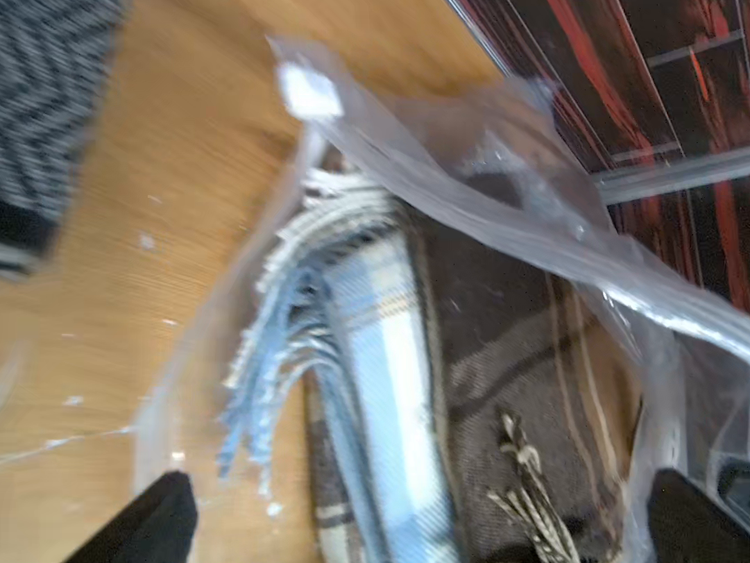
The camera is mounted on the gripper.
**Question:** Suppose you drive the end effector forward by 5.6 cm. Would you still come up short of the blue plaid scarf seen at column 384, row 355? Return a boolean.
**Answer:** true

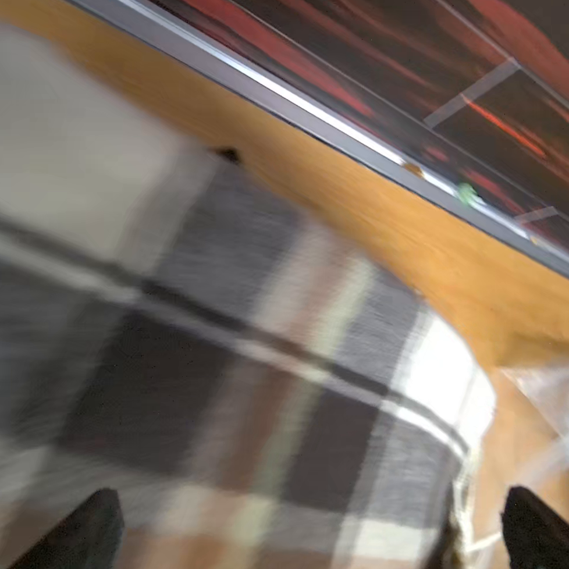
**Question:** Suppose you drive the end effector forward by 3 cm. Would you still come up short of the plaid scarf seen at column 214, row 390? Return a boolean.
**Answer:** true

